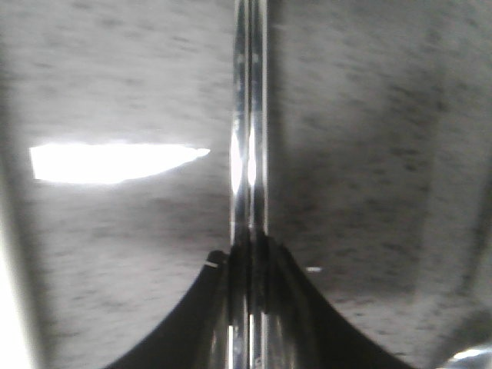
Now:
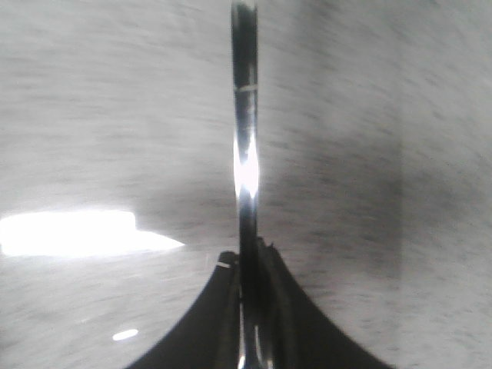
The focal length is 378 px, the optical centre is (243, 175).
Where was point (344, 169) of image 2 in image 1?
out of view
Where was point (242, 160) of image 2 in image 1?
moved
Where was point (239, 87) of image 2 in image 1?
moved
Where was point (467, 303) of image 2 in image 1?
out of view
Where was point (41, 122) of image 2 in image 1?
[117, 62]
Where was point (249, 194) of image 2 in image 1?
moved
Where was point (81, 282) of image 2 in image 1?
[164, 268]
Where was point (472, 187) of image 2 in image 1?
out of view
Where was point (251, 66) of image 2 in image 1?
moved
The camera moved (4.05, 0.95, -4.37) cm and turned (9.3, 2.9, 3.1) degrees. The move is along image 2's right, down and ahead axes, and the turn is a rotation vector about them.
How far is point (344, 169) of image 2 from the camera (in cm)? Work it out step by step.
Match in image 1: out of view, so can't triangulate
Depth ≈ 17.5 cm
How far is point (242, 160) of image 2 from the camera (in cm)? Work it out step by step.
Match in image 1: it moved, so can't triangulate
Depth ≈ 8.7 cm
